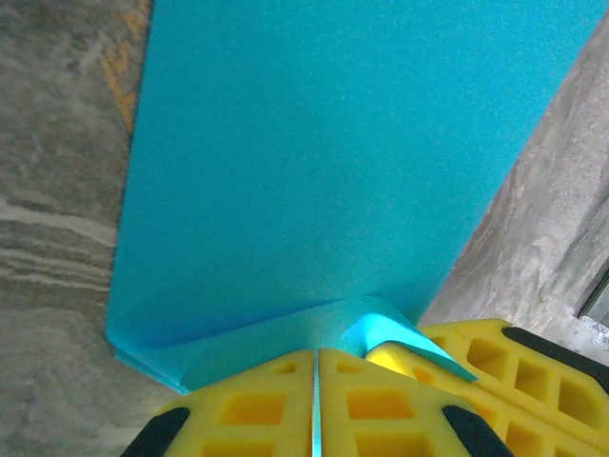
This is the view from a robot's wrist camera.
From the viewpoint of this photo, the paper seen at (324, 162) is 0.065 m away.
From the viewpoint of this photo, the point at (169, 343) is 0.064 m away.
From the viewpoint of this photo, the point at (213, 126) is 0.050 m away.
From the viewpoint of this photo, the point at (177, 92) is 0.045 m away.
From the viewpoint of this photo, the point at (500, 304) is 0.193 m away.
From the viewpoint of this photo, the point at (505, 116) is 0.097 m away.
